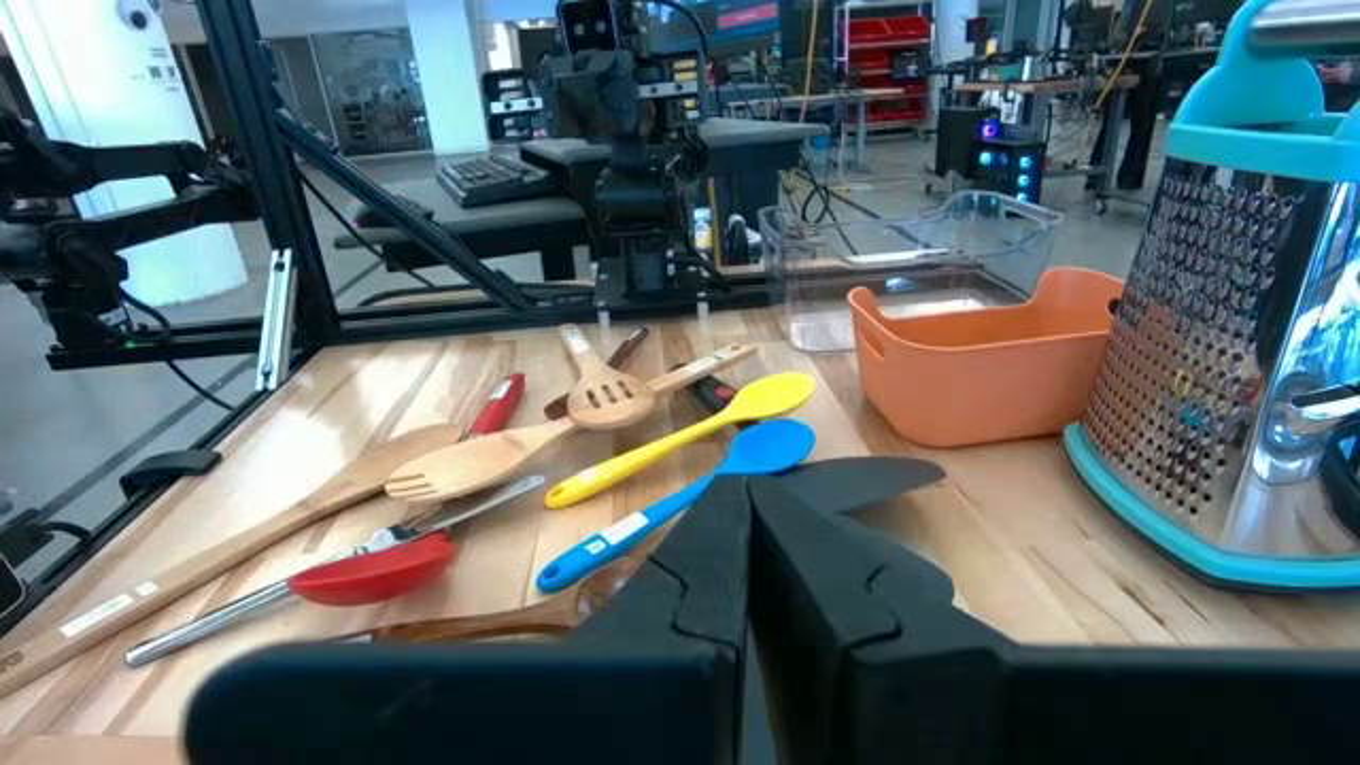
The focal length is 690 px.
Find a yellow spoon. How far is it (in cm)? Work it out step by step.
Location: (776, 394)
Endpoints: (548, 492), (812, 378)
Apparent span = sqrt((812 - 548)^2 + (492 - 378)^2) = 288 px
Physical span ≈ 19.7 cm
Depth = focal length * physical span / apparent span = 690 * 19.7 / 288 = 47.2 cm
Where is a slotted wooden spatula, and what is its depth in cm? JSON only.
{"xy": [610, 400], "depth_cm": 49.1}
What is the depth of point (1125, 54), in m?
4.240
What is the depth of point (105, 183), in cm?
78.0
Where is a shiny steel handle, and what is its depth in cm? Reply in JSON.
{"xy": [224, 623], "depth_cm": 35.3}
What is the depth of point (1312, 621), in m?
0.312
